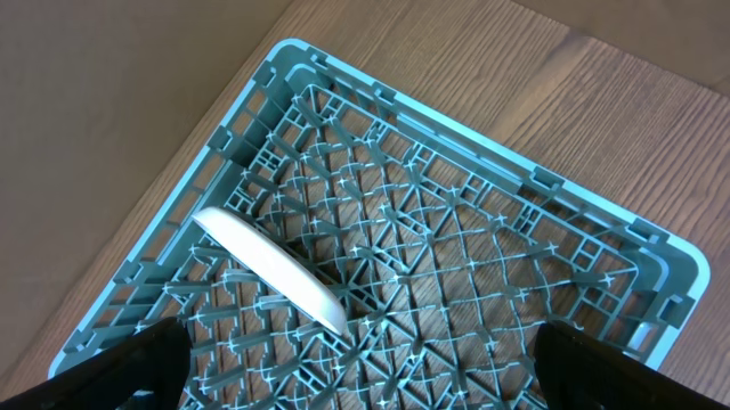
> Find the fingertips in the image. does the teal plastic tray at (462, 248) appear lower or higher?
higher
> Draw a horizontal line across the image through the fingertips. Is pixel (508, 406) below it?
yes
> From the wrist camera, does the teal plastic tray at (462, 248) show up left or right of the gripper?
right
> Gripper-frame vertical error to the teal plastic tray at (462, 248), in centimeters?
down: 16.1
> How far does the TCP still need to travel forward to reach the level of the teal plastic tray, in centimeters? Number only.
30.7
